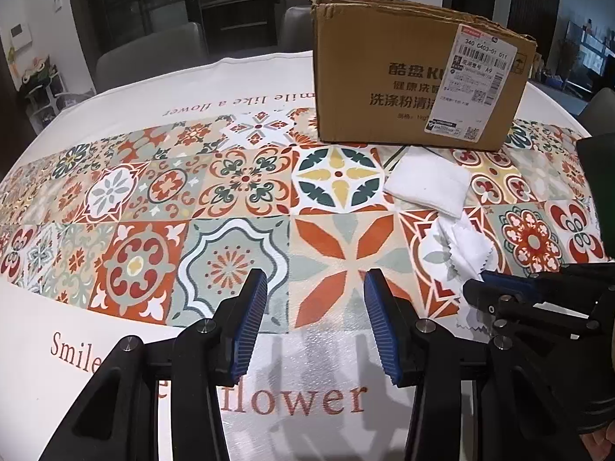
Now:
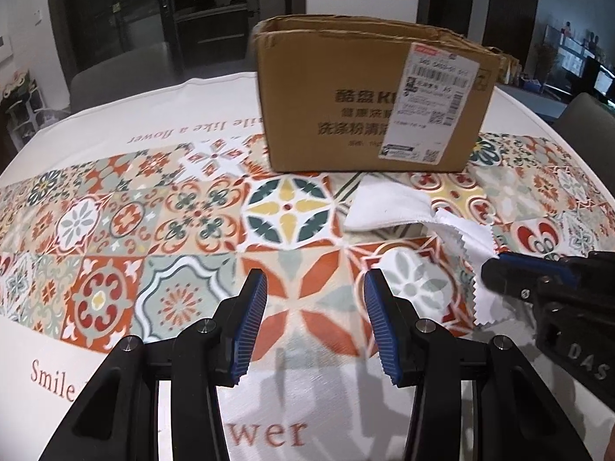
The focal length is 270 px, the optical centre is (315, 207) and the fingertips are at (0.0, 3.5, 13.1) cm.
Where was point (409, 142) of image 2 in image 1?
[452, 118]
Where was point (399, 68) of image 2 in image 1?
[447, 47]
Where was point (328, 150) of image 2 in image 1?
[378, 121]
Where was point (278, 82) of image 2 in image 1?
[334, 52]
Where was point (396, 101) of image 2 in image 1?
[444, 78]
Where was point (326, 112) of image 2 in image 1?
[379, 83]
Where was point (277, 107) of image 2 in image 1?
[332, 77]
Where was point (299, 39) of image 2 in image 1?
[357, 12]
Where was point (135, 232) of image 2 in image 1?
[177, 197]
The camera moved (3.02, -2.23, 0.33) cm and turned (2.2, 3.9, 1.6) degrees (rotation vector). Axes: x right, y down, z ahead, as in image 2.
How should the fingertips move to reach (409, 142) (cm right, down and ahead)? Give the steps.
In image 1: (452, 118)
Lens distortion: too large to triangulate
Depth by eye ≈ 25.9 cm
Right of the camera ≈ 9.6 cm
Down from the camera ≈ -6.7 cm
Offset = (right, down, depth) - fingertips = (9.6, -6.7, 25.9) - (0.0, 3.5, 13.1) = (9.6, -10.2, 12.8) cm
Between the fingers? no
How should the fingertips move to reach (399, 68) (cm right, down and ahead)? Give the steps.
In image 1: (447, 47)
Lens distortion: too large to triangulate
Depth by eye ≈ 20.1 cm
Right of the camera ≈ 7.2 cm
Down from the camera ≈ -11.9 cm
Offset = (right, down, depth) - fingertips = (7.2, -11.9, 20.1) - (0.0, 3.5, 13.1) = (7.2, -15.4, 7.0) cm
Between the fingers? no
